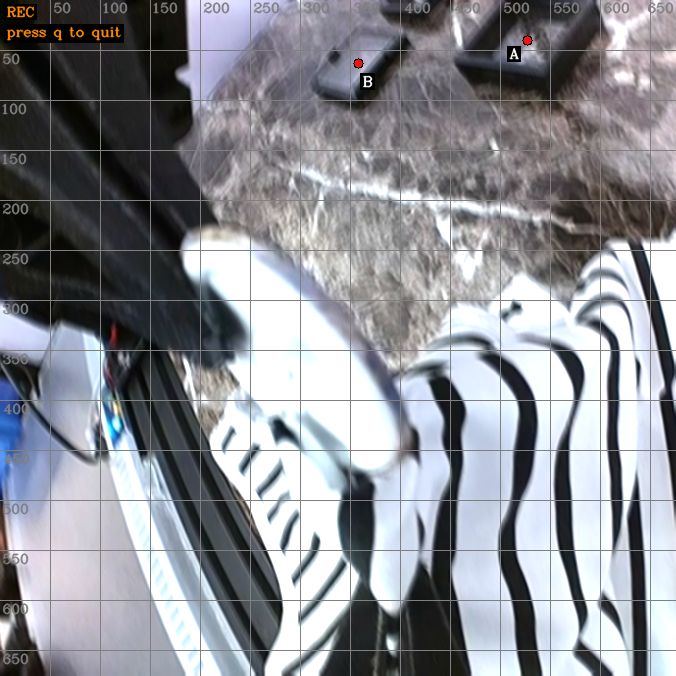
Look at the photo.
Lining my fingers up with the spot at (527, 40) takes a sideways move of 8.3 cm right.
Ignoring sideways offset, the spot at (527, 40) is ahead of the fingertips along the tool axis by 25.1 cm.
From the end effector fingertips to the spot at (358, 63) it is 36.1 cm.
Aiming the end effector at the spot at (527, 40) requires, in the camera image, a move up.
